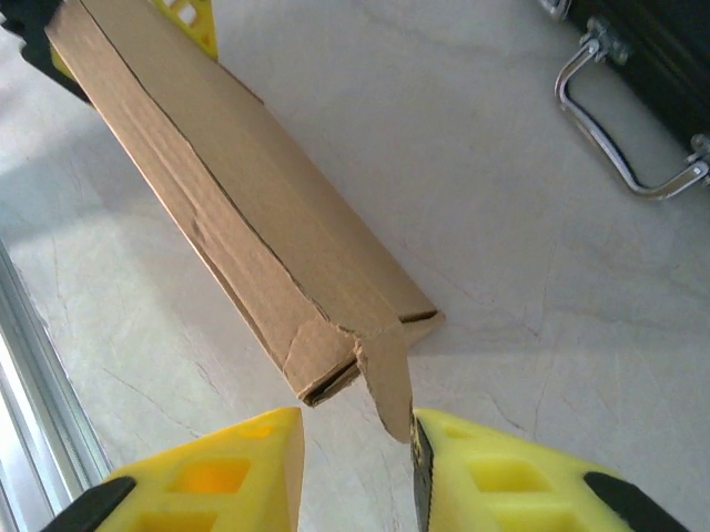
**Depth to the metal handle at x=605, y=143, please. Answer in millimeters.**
Depth: 265mm.

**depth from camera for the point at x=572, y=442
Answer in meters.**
Approximately 0.242m.

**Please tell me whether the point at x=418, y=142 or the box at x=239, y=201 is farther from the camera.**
The point at x=418, y=142, I'd say.

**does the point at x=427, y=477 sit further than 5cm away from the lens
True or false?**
True

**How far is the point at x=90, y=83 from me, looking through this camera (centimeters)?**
Roughly 17.1cm from the viewpoint.

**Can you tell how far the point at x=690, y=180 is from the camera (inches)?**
The point at x=690, y=180 sits about 9.2in away.

